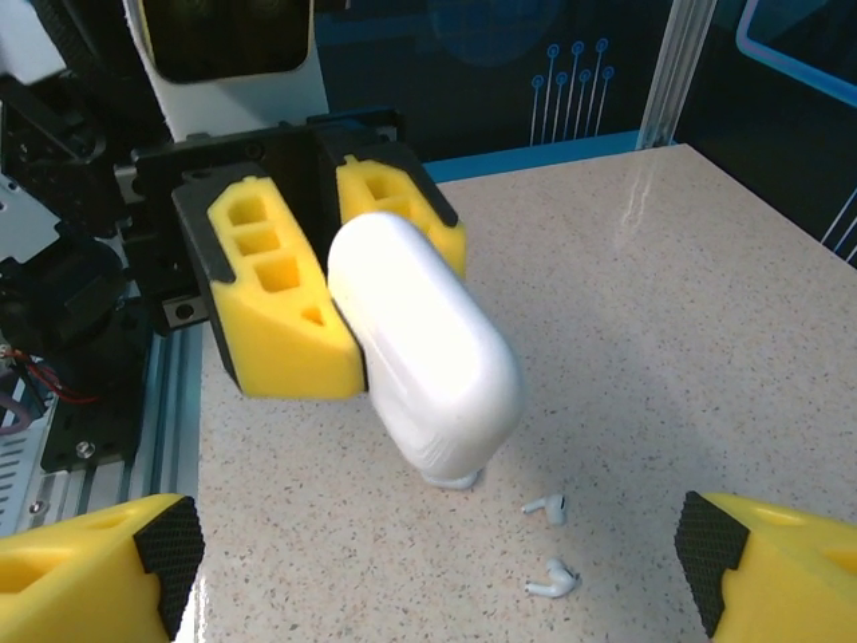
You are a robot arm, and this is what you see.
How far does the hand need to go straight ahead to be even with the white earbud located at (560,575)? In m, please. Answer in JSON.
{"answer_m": 0.169}

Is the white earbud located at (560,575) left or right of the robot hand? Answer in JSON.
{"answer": "right"}

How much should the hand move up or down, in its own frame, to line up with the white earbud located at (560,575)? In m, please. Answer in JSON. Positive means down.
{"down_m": 0.228}

